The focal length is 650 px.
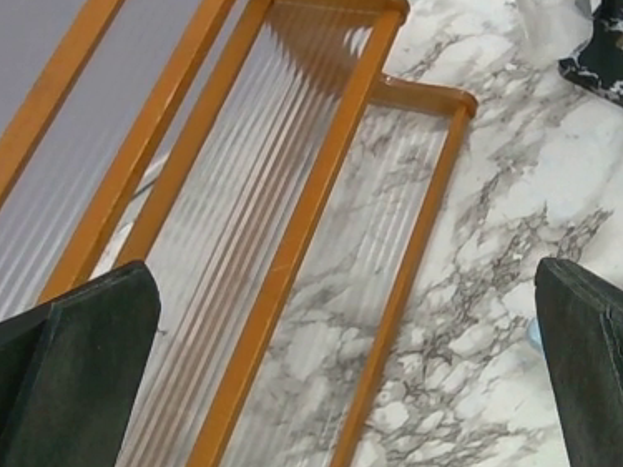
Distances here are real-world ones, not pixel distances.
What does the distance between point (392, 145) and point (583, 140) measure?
0.605ft

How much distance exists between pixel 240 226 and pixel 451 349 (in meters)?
0.247

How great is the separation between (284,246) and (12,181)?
17.4 cm

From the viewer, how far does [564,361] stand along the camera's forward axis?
0.421 ft

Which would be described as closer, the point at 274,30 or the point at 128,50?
the point at 128,50

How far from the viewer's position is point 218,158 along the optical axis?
69.5cm

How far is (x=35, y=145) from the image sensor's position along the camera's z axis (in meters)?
0.397

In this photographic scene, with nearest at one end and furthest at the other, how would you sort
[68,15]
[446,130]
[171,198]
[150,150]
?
[150,150]
[171,198]
[68,15]
[446,130]

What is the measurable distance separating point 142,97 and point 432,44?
37.0 centimetres

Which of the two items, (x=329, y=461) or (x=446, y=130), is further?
(x=446, y=130)

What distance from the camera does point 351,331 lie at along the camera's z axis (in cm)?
59.0

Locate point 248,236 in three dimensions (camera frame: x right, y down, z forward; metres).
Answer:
(-0.062, 0.003, 0.663)

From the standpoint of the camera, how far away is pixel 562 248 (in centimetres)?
55.1

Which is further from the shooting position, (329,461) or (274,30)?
(274,30)

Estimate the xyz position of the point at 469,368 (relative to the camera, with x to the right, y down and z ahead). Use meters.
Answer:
(0.133, 0.112, 0.542)

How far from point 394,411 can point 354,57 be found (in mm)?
311

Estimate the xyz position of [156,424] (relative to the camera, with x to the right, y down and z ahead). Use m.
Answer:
(-0.137, 0.170, 0.611)

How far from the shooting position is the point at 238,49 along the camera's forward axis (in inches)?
21.79

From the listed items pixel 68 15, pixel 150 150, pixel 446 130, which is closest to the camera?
pixel 150 150

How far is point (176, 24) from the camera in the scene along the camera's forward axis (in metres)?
0.437

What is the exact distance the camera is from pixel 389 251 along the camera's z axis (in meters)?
0.607

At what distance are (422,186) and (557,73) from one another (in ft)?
0.578

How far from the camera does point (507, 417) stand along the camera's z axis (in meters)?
0.517
